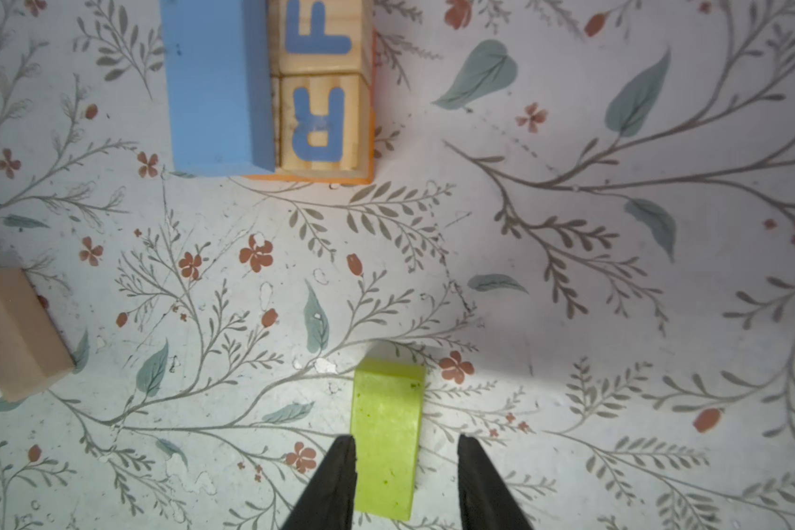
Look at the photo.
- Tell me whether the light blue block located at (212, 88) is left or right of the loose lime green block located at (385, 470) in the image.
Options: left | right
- left
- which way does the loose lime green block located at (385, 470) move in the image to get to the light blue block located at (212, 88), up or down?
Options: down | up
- up
